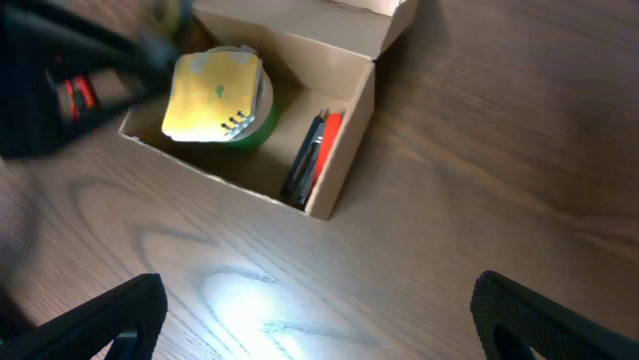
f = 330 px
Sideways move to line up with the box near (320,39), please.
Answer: 0.2 centimetres to the right.
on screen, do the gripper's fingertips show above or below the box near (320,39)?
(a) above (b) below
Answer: (b)
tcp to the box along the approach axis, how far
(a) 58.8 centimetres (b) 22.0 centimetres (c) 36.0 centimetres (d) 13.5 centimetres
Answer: (b)
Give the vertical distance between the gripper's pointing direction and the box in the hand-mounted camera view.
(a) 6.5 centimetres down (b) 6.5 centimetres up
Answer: (b)
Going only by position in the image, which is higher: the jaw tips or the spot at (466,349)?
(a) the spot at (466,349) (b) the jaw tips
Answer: (b)
